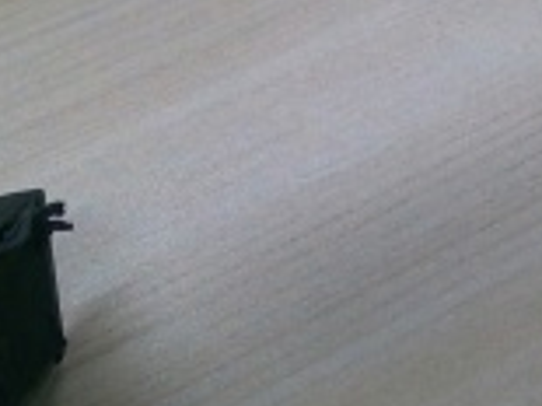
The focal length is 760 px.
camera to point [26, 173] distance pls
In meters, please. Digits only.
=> 0.117
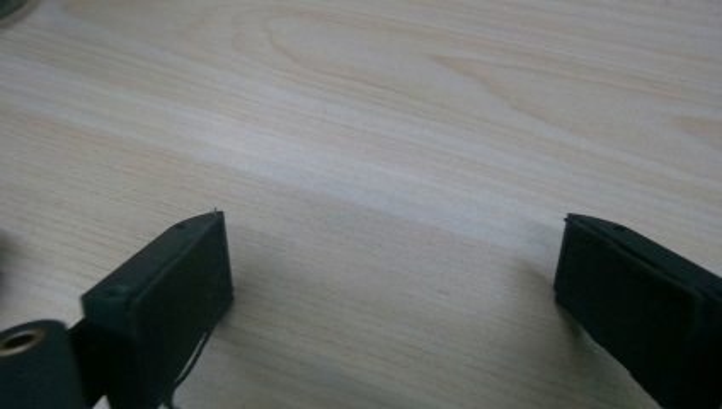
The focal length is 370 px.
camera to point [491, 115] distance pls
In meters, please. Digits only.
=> 0.127
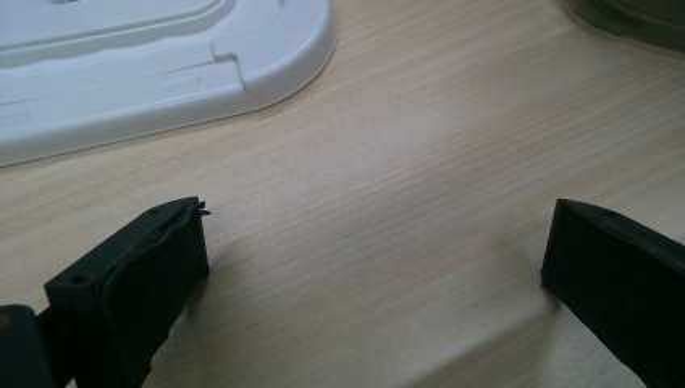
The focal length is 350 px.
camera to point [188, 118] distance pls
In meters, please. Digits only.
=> 0.118
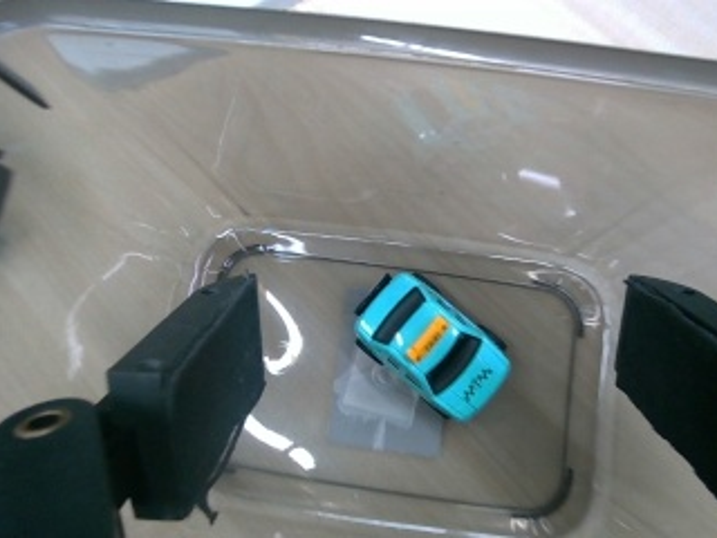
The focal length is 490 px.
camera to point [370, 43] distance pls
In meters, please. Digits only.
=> 0.253
